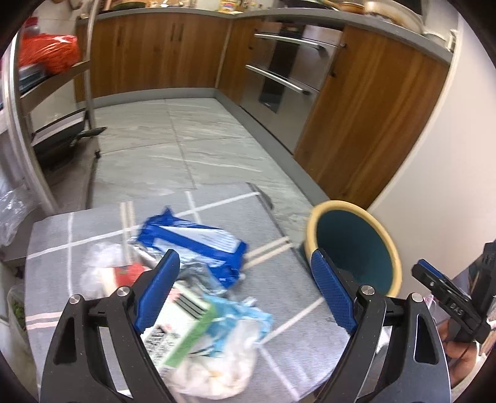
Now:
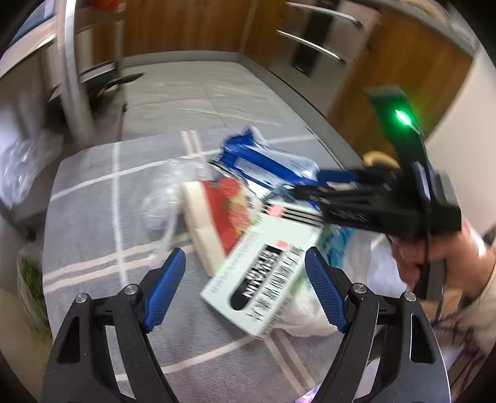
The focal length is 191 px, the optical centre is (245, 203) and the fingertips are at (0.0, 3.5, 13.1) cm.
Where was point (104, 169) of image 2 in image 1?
[62, 238]
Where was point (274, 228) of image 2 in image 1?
[166, 311]
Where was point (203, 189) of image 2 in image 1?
[114, 274]
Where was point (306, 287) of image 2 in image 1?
[188, 358]
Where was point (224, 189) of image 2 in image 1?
[131, 274]
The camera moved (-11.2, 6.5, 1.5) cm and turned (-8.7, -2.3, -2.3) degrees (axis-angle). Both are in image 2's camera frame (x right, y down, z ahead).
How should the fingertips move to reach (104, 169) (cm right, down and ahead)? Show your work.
Same point in image 1: (62, 238)
Lens distortion: too large to triangulate
Depth ~ 21.5 cm
Right of the camera ~ -20.1 cm
Down from the camera ~ -4.8 cm
From the fingertips = (right, down, depth) - fingertips = (-20.1, -4.8, 21.5) - (0.0, 3.5, 13.1) = (-20.1, -8.3, 8.4) cm
Between the fingers? no
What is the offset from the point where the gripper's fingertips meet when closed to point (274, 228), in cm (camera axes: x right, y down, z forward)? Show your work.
Same point in image 1: (166, 311)
Lens distortion: too large to triangulate
Depth ~ 17.1 cm
Right of the camera = (x - centre x) * depth / focal length = (274 - 245) * 17.1 / 191 = 2.6 cm
Down from the camera = (y - centre y) * depth / focal length = (228 - 203) * 17.1 / 191 = 2.2 cm
From the fingertips = (right, down, depth) - fingertips = (2.6, 2.2, 17.1) - (0.0, 3.5, 13.1) = (2.6, -1.3, 4.0) cm
Between the fingers? no
